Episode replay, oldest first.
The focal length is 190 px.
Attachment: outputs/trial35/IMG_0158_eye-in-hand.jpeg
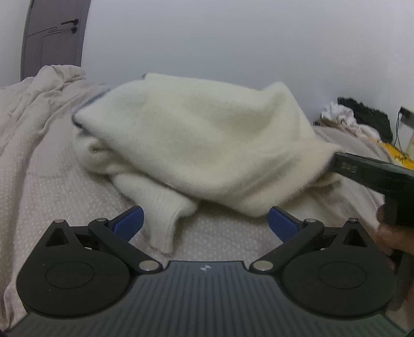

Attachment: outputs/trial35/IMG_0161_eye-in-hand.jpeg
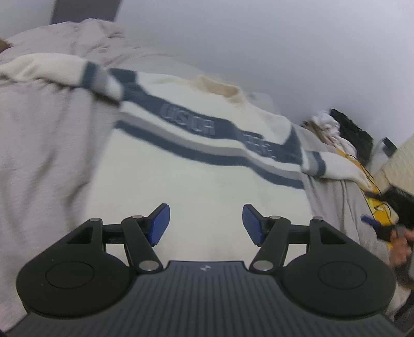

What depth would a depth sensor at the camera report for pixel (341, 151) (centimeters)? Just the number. 86.0
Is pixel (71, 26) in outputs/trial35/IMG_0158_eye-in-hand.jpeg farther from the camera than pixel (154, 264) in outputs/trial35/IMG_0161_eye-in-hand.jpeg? Yes
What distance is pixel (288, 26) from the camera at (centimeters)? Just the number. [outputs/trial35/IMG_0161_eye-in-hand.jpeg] 87.6
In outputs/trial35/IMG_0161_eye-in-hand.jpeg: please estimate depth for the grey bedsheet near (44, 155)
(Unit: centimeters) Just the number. 25.1
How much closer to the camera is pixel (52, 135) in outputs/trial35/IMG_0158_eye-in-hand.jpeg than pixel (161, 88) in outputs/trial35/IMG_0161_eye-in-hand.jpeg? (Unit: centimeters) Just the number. 24.4
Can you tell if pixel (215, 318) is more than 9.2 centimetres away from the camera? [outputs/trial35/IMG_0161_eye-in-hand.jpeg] No
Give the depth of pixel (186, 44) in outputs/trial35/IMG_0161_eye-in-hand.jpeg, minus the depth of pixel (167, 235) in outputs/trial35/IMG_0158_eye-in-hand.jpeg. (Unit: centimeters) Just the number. 100.4
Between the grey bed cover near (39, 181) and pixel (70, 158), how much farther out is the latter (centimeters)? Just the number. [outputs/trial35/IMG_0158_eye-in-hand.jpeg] 5.2
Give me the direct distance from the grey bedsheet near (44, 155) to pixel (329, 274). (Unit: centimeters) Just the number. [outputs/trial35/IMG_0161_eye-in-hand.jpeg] 38.5
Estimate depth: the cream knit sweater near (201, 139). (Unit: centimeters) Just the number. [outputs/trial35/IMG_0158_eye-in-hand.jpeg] 22.7
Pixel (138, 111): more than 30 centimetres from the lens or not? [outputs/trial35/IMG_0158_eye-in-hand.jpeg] No
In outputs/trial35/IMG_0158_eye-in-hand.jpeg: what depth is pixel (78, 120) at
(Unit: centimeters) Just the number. 19.2
